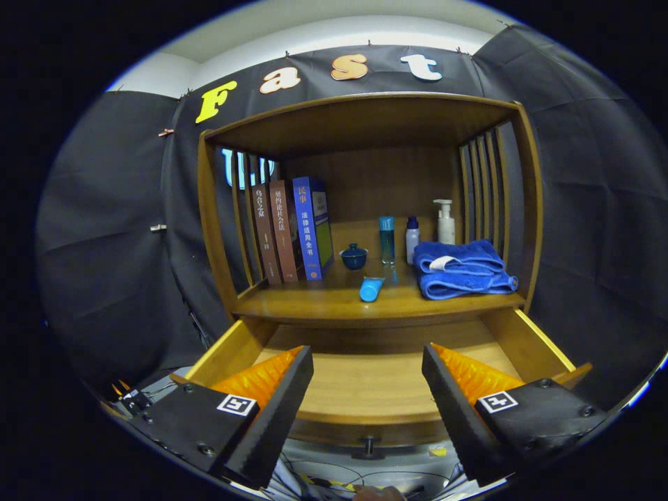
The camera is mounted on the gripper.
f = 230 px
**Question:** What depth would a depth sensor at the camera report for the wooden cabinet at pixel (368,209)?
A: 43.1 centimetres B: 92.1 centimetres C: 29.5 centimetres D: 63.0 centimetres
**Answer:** D: 63.0 centimetres

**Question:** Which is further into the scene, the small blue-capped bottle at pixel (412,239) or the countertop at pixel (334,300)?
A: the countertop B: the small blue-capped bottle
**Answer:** B: the small blue-capped bottle

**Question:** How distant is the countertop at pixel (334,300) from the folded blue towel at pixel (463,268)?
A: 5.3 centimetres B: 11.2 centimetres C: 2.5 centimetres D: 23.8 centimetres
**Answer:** D: 23.8 centimetres

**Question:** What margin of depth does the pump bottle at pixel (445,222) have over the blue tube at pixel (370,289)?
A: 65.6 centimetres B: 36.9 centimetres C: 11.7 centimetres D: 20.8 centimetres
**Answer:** C: 11.7 centimetres

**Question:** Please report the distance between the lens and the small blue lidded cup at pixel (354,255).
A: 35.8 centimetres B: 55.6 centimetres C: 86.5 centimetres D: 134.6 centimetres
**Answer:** B: 55.6 centimetres

